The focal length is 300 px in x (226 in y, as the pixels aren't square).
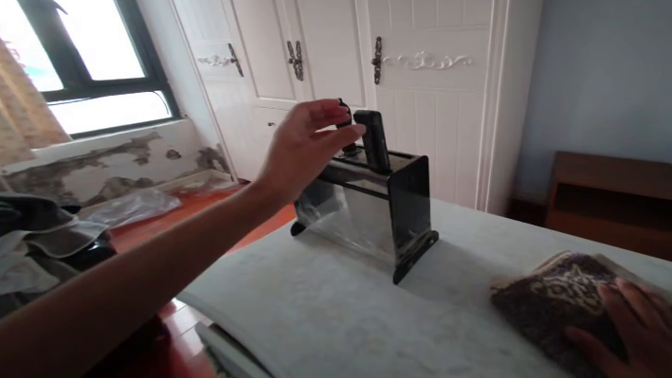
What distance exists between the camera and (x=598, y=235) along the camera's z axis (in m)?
1.125

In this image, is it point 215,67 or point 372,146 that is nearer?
point 372,146

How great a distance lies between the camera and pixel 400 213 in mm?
385

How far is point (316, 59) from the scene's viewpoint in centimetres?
114.3

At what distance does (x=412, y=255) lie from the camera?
443 millimetres

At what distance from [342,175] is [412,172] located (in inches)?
3.64

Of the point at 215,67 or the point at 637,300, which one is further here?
the point at 215,67

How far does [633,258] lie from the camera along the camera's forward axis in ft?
1.228

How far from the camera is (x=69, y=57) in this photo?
1.820 m

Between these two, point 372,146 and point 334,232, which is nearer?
point 372,146

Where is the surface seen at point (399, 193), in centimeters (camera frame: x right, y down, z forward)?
(7.7, 0.9, 36.7)

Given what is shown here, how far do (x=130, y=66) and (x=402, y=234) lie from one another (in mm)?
2373

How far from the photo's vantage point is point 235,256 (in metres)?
0.570

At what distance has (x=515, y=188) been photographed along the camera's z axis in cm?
151.7

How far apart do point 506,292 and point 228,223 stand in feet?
1.070

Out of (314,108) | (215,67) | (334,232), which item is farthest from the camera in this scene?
(215,67)

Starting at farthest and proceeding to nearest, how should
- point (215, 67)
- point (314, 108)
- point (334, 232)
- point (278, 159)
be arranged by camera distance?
point (215, 67), point (334, 232), point (314, 108), point (278, 159)

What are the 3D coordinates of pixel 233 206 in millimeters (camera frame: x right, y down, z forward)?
(-79, 15, 277)

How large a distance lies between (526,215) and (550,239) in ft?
4.380

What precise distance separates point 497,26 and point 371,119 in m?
0.711

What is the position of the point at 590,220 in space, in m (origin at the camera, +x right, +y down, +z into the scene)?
(1.046, 0.198, 1.100)

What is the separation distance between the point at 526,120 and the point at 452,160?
2.033 ft

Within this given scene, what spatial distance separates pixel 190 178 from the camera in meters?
2.523
